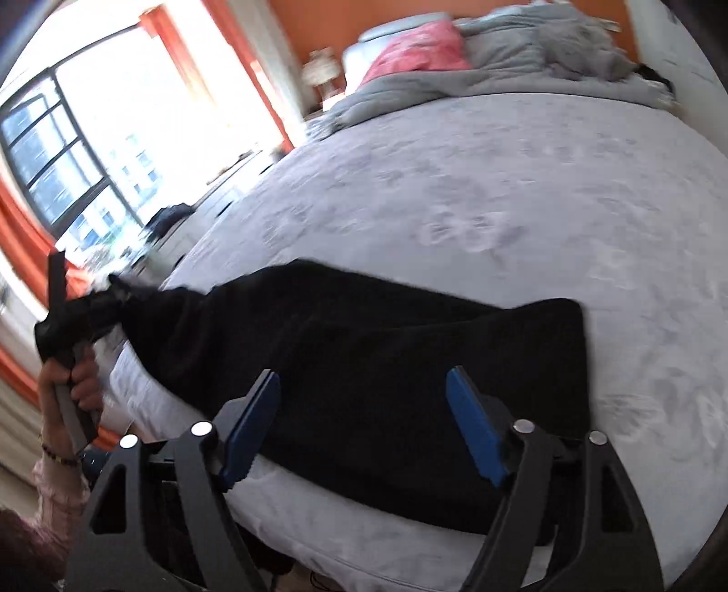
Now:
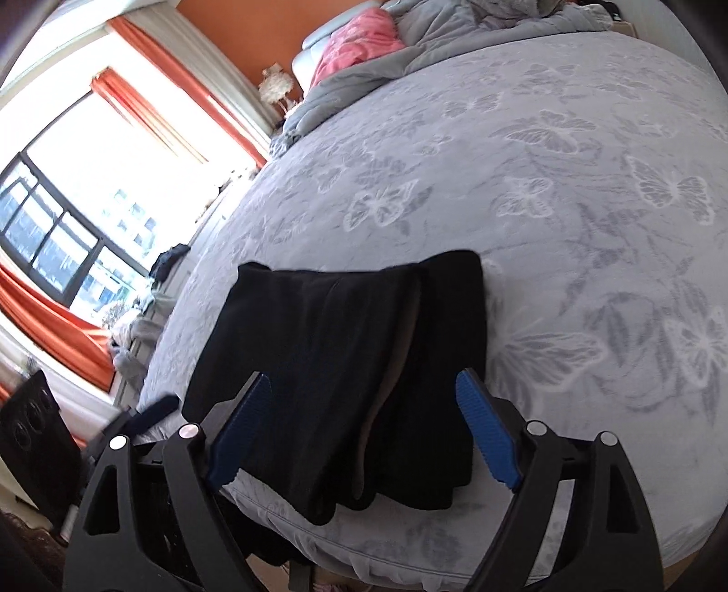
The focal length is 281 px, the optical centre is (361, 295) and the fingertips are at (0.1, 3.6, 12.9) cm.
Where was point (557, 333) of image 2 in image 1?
[632, 394]
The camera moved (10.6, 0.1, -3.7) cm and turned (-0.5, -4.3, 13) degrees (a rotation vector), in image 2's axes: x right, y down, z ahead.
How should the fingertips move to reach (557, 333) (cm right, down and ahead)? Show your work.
Match in image 1: (632, 394)
Lens distortion: too large to triangulate
Depth by eye ≈ 15.0 cm
Right of the camera ≈ 12.8 cm
Down from the camera ≈ 2.4 cm
Offset = (right, down, depth) - fingertips = (12.8, 2.4, 15.0) - (0.1, 3.6, 12.9) = (12.7, -1.2, 2.1) cm
Between the fingers? no
